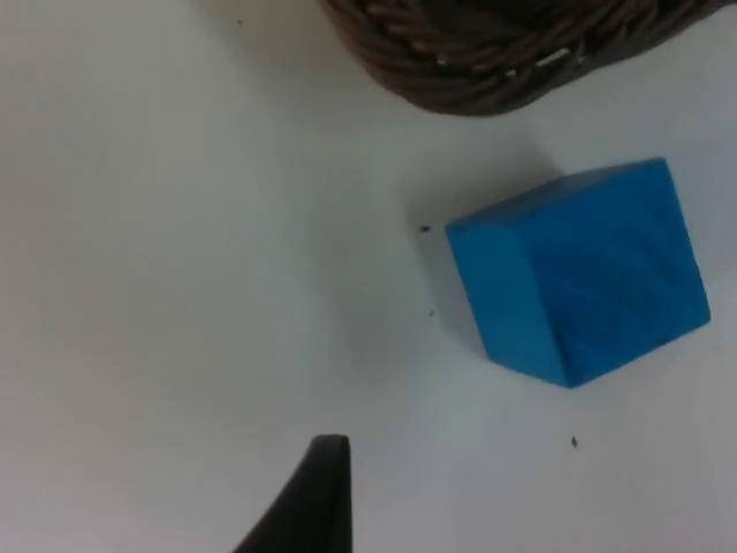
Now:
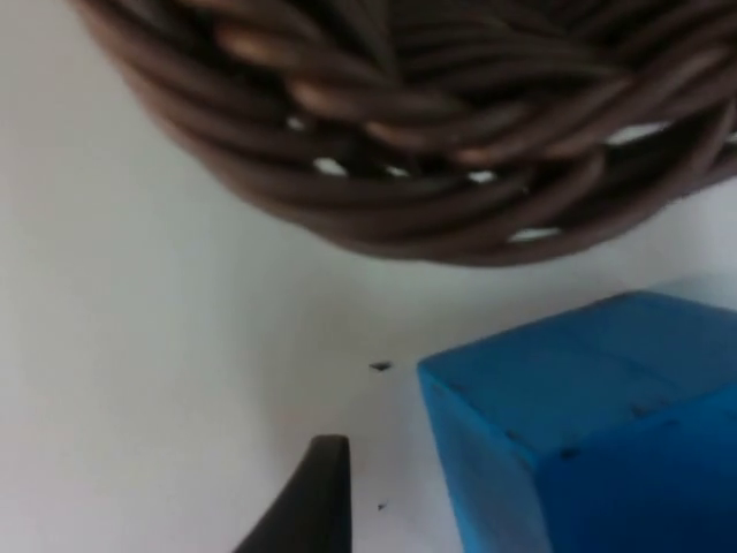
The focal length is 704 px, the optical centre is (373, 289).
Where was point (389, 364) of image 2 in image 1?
[429, 227]
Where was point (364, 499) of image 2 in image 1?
[422, 308]
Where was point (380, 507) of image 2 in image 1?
[431, 314]
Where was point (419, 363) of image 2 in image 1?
[446, 225]
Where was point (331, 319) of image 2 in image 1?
[393, 202]
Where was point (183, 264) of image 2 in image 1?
[311, 174]
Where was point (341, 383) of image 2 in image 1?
[403, 239]
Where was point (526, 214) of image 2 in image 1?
[503, 92]
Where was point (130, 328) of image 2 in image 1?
[285, 212]
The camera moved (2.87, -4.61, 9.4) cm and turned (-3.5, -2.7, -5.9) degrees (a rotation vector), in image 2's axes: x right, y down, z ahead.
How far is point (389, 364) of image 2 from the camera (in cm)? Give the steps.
Same point in image 1: (429, 227)
Lens distortion: small
Without the rotation = (429, 227) rotated by (3.5, 2.7, 5.9) degrees = (471, 191)
Disparity in y = 191 - 364 = -173 px
Pixels from centre = 191 - 289 = -98 px
Depth = (focal length * move down - pixels from centre * move ahead) / disparity = (704 * (-4.61) - (-98) * 9.4) / (-173) = (-3245.44 - (-921.2)) / (-173) = -2324.24 / (-173) = 13.4 cm
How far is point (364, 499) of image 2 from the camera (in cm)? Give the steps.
Same point in image 1: (422, 308)
Lens distortion: small
Without the rotation = (422, 308) rotated by (3.5, 2.7, 5.9) degrees = (455, 272)
Disparity in y = 272 - 499 = -227 px
Pixels from centre = 272 - 289 = -17 px
Depth = (focal length * move down - pixels from centre * move ahead) / disparity = (704 * (-4.61) - (-17) * 9.4) / (-227) = (-3245.44 - (-159.8)) / (-227) = -3085.64 / (-227) = 13.6 cm
